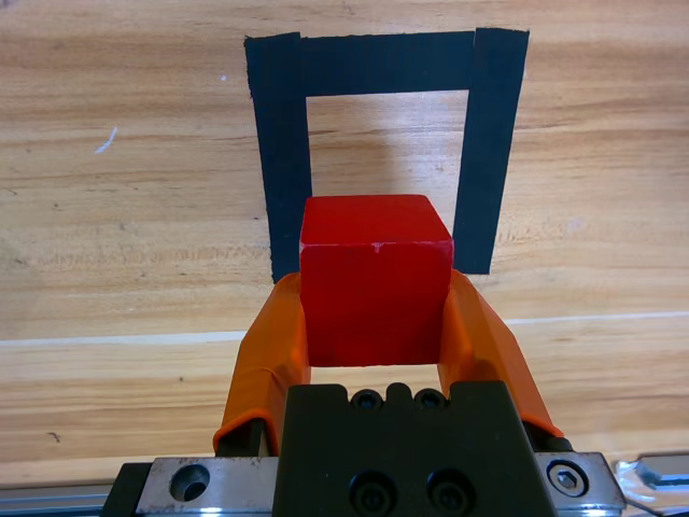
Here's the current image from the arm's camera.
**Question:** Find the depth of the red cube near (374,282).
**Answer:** 11.0 cm

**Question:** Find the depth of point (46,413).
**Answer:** 23.5 cm

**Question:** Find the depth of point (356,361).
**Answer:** 12.1 cm

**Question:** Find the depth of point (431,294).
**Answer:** 11.3 cm

